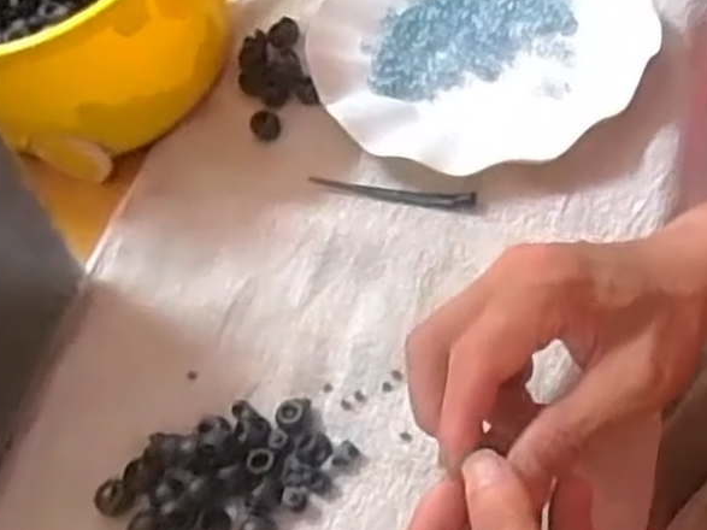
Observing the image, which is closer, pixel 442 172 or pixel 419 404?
pixel 419 404

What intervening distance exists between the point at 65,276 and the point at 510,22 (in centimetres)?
26.8

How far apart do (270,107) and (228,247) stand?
0.091 m

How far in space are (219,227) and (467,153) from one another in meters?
0.135

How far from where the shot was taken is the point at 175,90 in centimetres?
52.3

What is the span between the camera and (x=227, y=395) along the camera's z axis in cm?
45.9

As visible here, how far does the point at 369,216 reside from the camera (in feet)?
1.618

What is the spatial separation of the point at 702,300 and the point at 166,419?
0.254 metres

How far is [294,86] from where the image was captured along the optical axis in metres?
0.543

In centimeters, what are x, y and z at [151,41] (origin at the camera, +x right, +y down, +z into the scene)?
(-9.3, -10.8, 48.6)

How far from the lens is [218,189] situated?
526 mm

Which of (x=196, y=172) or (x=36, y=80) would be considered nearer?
(x=36, y=80)

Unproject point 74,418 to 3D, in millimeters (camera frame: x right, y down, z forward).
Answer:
(-124, 72, 469)

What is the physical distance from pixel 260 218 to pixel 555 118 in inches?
6.40

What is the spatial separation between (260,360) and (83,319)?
9.2cm

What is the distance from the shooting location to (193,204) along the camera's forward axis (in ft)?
1.719

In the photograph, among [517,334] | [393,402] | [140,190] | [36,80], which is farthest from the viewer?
[140,190]

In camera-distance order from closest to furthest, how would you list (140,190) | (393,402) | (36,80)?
1. (393,402)
2. (36,80)
3. (140,190)

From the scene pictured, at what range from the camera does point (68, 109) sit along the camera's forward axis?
0.499m

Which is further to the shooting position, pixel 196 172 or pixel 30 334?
pixel 196 172

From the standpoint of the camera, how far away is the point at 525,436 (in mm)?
334

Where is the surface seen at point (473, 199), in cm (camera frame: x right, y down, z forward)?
(6.2, -3.4, 47.3)

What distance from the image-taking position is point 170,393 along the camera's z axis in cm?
46.6
